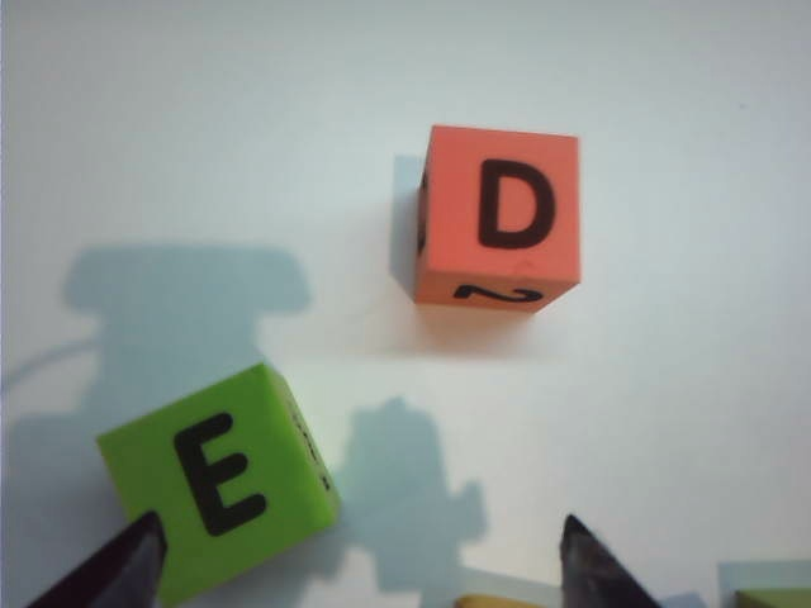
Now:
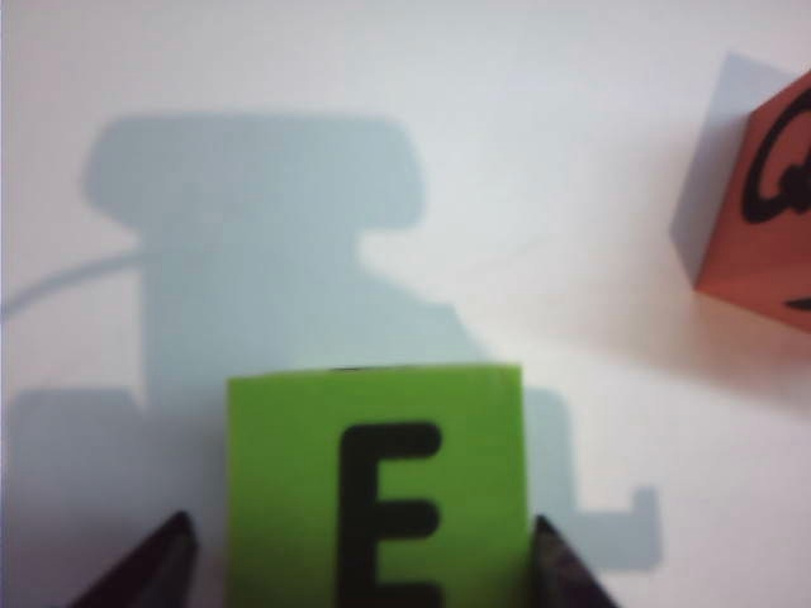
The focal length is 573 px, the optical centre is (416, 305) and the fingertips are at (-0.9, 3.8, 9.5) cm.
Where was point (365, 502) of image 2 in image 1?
[200, 468]
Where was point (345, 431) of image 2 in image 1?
[174, 437]
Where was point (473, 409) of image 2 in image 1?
[246, 398]
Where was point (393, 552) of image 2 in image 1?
[227, 488]
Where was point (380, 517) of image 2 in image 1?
[212, 473]
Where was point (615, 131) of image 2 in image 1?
[341, 218]
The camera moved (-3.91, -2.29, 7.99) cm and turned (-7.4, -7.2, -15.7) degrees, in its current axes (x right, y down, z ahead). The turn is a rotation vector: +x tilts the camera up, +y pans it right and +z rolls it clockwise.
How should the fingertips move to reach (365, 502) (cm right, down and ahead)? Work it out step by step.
Same point in image 1: (200, 468)
Lens distortion: small
Corrected for the turn = (200, 468) rotated by (7.4, 7.2, 15.7) degrees = (258, 336)
Shift in y = 336 - 502 = -166 px
Pixels from centre = 336 - 305 = 31 px
Depth = (focal length × move down - pixels from centre × move ahead) / shift = (573 × (-2.29) - 31 × 7.99) / (-166) = (-1312.17 - 247.69) / (-166) = -1559.86 / (-166) = 9.4 cm
Right of the camera = (x - centre x) × depth / focal length = (365 - 416) × 9.4 / 573 = -0.8 cm
Down from the camera = (y - centre y) × depth / focal length = (502 - 305) × 9.4 / 573 = 3.2 cm
From the fingertips = (right, down, depth) - fingertips = (-0.8, 3.2, 9.4) - (-0.9, 3.8, 9.5) = (0.1, -0.6, -0.1) cm
If I closed now, would that point be between the fingertips? yes
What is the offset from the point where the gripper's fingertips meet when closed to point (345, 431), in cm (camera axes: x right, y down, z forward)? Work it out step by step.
Same point in image 1: (174, 437)
Lens distortion: small
Corrected for the turn = (174, 437) rotated by (7.4, 7.2, 15.7) degrees = (242, 301)
Shift in y = 301 - 431 = -130 px
Pixels from centre = 301 - 305 = -4 px
Depth = (focal length × move down - pixels from centre × move ahead) / shift = (573 × (-2.29) - (-4) × 7.99) / (-130) = (-1312.17 - (-31.96)) / (-130) = -1280.21 / (-130) = 9.8 cm
Right of the camera = (x - centre x) × depth / focal length = (345 - 416) × 9.8 / 573 = -1.2 cm
Down from the camera = (y - centre y) × depth / focal length = (431 - 305) × 9.8 / 573 = 2.2 cm
From the fingertips = (right, down, depth) - fingertips = (-1.2, 2.2, 9.8) - (-0.9, 3.8, 9.5) = (-0.3, -1.6, 0.3) cm
If I closed now, would that point be between the fingertips? maybe
